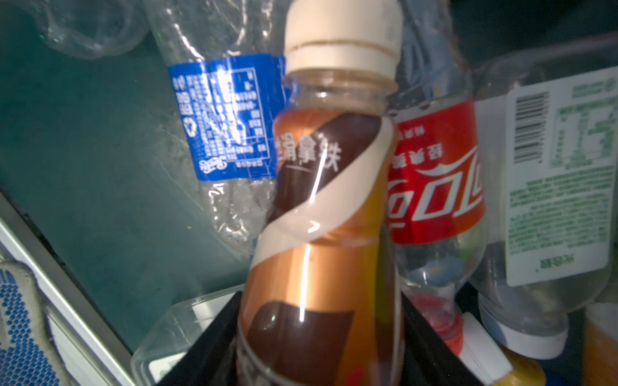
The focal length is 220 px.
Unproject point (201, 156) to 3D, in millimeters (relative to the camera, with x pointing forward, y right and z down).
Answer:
(95, -48, -9)

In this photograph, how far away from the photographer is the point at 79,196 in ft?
0.477

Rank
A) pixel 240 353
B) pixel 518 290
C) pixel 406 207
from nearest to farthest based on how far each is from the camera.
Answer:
pixel 240 353 < pixel 406 207 < pixel 518 290

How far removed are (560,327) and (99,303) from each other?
29.7cm

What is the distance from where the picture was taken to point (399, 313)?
64 millimetres

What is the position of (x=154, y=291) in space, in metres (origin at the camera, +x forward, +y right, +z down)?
(0.161, -0.116, 0.079)

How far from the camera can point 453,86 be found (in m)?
0.080

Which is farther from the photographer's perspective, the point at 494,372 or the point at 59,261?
the point at 59,261

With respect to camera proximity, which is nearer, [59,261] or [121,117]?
[121,117]

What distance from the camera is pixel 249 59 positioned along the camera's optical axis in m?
0.085

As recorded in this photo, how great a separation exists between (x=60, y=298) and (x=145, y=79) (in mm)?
163

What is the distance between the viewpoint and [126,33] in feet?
0.400

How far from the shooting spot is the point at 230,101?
0.089 m

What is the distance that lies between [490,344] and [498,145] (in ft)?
0.359

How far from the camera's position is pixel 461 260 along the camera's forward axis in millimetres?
92

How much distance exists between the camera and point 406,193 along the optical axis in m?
0.084

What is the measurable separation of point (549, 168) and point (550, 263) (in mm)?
46

